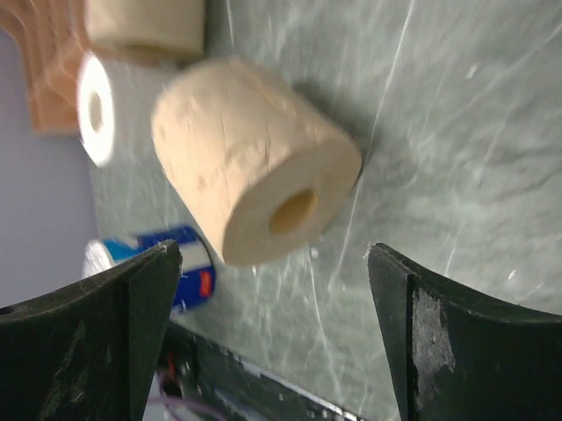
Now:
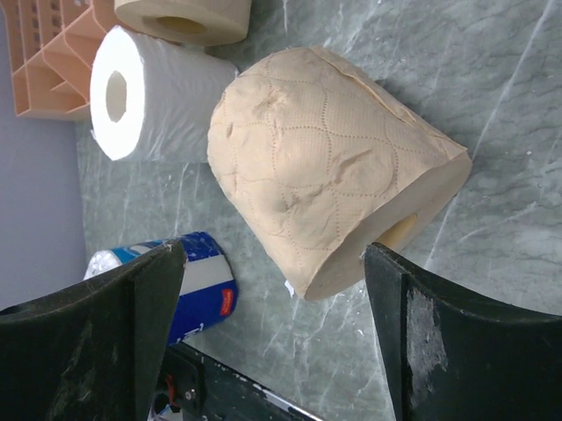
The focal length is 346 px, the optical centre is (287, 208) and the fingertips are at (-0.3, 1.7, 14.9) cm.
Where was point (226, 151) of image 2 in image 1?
[164, 150]
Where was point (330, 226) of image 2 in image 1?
[224, 201]
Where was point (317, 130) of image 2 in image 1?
[217, 129]
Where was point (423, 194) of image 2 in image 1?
[305, 173]
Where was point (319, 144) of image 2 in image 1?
[217, 140]
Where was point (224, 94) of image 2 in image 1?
[159, 105]
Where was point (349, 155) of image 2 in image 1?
[236, 146]
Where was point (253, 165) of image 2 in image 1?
[179, 160]
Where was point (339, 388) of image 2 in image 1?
[295, 351]
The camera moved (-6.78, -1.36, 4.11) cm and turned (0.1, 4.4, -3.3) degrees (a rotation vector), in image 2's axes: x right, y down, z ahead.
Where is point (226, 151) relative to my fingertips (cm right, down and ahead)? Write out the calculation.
In image 1: (164, 150)
Lens distortion: small
With the camera's turn undone = (164, 150) rotated by (-0.1, -4.4, 3.3) degrees = (137, 141)
Parallax in x = 137 - 226 = -89 px
Pixels from centre = 137 - 287 = -150 px
Depth = (focal length × move right - pixels from centre × move ahead) / parallax = (346 × (-6.78) - (-150) × 4.11) / (-89) = (-2345.88 - (-616.5)) / (-89) = -1729.38 / (-89) = 19.4 cm
Right of the camera = (x - centre x) × depth / focal length = (226 - 287) × 19.4 / 346 = -3.4 cm
Down from the camera = (y - centre y) × depth / focal length = (151 - 208) × 19.4 / 346 = -3.2 cm
From the fingertips = (right, down, depth) - fingertips = (-3.4, -3.2, 19.4) - (-0.3, 1.7, 14.9) = (-3.1, -4.9, 4.5) cm
Between the fingers? no
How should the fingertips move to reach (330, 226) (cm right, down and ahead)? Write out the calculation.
In image 1: (224, 201)
Lens distortion: small
With the camera's turn undone = (224, 201) rotated by (-0.1, -4.4, 3.3) degrees = (197, 197)
Parallax in x = 197 - 330 = -133 px
Pixels from centre = 197 - 287 = -90 px
Depth = (focal length × move right - pixels from centre × move ahead) / parallax = (346 × (-6.78) - (-90) × 4.11) / (-133) = (-2345.88 - (-369.9)) / (-133) = -1975.98 / (-133) = 14.9 cm
Right of the camera = (x - centre x) × depth / focal length = (330 - 287) × 14.9 / 346 = 1.9 cm
Down from the camera = (y - centre y) × depth / focal length = (226 - 208) × 14.9 / 346 = 0.8 cm
From the fingertips = (right, down, depth) - fingertips = (1.9, 0.8, 14.9) - (-0.3, 1.7, 14.9) = (2.2, -0.9, 0.0) cm
Between the fingers? maybe
